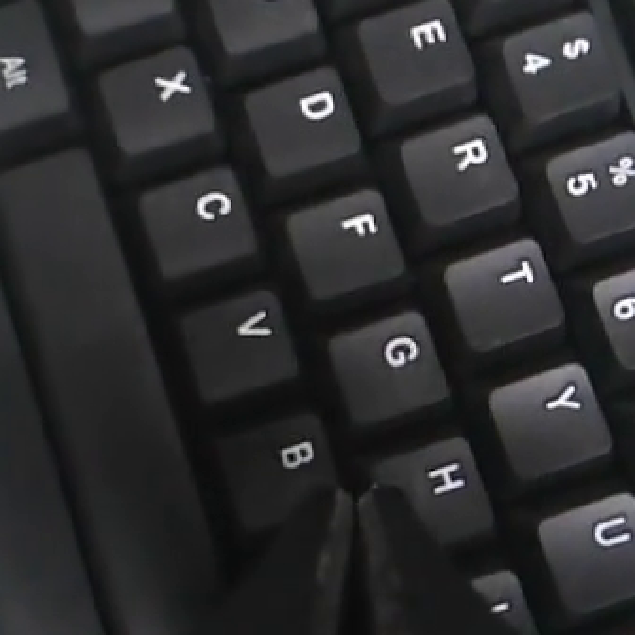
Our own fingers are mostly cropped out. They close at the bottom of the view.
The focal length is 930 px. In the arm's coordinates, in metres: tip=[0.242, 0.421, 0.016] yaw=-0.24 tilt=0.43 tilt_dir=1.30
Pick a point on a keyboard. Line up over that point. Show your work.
Keyboard: at (492, 222)
Spot straight below the gripper: (352, 593)
Gap right in the picture ≈ 0.019 m
Gap up in the picture ≈ 0.052 m
Picture right, in the arm's axes = (cos(yaw), sin(yaw)) = (cos(-0.24), sin(-0.24)) = (0.971, -0.238)
Picture up, in the arm's axes = (-sin(yaw), cos(yaw)) = (0.238, 0.971)
Move = gap right × picture right + gap up × picture up = 0.019 × (0.971, -0.238) + 0.052 × (0.238, 0.971) = (0.031, 0.046) m
Goal = tip + move = (0.242, 0.421) + (0.031, 0.046) = (0.273, 0.467) m
Length of the move = √(0.031² + 0.046²) = 0.055 m
Lined up already (within 0.02 m)? 0.055 ≥ 0.02, so no
